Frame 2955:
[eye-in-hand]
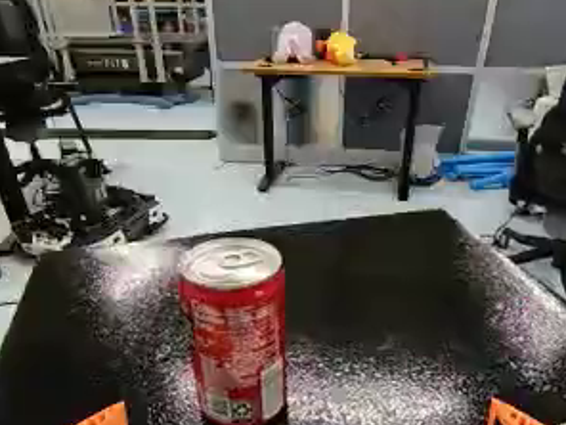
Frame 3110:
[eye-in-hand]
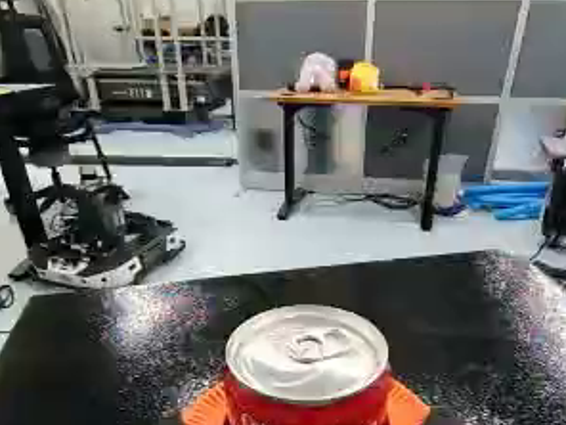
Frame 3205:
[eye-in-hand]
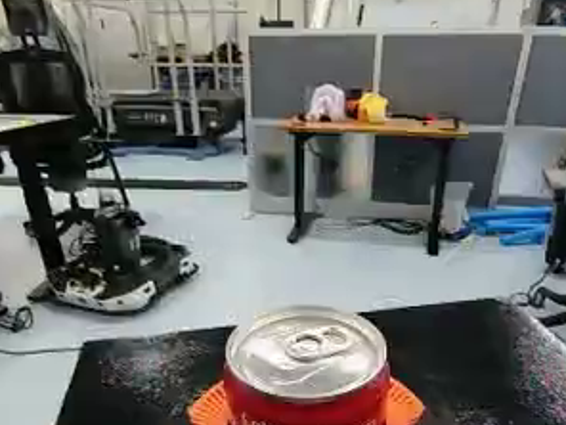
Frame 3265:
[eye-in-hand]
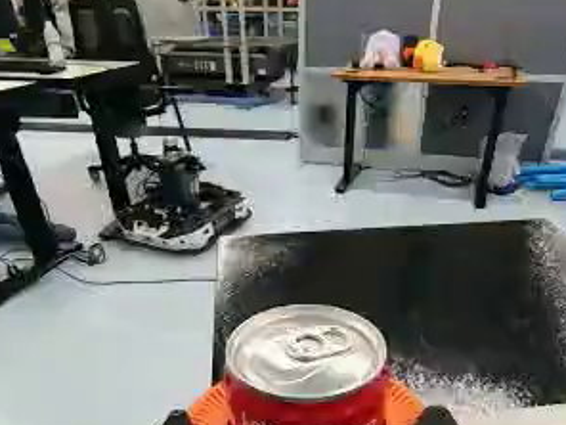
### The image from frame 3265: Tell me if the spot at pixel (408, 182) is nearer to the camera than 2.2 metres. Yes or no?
No

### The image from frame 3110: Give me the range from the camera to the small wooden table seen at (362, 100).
2.52 metres

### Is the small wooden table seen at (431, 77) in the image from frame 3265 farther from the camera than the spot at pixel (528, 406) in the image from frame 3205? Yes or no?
Yes

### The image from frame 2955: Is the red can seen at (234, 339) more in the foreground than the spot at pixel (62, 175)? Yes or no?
Yes

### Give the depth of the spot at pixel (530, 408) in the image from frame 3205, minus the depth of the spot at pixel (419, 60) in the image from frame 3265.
-2.45 metres

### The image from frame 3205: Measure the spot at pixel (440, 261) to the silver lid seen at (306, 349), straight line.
2.65 metres

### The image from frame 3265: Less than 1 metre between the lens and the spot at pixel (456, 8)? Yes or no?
No

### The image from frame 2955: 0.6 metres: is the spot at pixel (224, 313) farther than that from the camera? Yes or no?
No

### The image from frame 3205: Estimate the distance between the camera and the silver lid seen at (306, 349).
0.16 metres

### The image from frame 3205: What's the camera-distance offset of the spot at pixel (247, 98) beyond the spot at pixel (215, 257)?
0.54 metres

